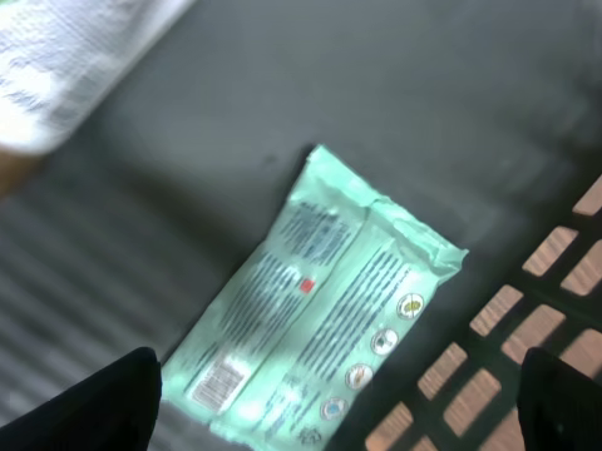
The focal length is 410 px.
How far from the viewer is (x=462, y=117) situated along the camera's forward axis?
190 mm

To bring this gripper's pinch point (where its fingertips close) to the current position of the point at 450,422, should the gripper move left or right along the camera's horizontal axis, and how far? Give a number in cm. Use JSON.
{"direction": "right", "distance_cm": 5.4}

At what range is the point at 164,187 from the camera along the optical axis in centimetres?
18.2

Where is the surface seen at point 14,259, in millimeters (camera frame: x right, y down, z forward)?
(-120, 15, 181)

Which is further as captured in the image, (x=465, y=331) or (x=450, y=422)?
(x=465, y=331)

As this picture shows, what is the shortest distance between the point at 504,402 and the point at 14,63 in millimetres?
198

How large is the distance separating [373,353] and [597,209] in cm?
11.9

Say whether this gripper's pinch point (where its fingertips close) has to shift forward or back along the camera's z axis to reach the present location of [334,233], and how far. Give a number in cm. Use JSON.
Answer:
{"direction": "forward", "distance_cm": 8.1}

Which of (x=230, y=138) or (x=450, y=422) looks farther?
(x=230, y=138)

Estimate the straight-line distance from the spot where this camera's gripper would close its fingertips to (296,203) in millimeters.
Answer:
92

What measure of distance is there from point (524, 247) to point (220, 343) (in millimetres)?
150

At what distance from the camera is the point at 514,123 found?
0.192 m

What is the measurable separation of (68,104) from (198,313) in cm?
10.0

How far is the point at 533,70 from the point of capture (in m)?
0.189

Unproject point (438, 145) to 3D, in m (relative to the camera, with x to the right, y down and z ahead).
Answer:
(0.066, -0.038, 0.191)

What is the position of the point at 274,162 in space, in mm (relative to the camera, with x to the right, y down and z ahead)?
(-12, -28, 185)

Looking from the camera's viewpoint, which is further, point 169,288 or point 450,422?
point 169,288

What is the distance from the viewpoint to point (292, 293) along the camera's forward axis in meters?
0.179

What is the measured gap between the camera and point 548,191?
0.632ft

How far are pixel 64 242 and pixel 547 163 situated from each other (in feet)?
0.747

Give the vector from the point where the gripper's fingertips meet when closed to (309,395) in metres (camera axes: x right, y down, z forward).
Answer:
(-0.003, 0.043, 0.088)

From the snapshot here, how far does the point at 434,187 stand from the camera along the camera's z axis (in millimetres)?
193

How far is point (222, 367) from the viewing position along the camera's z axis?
0.184 meters

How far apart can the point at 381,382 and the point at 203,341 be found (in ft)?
0.282

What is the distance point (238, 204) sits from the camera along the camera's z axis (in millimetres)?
186
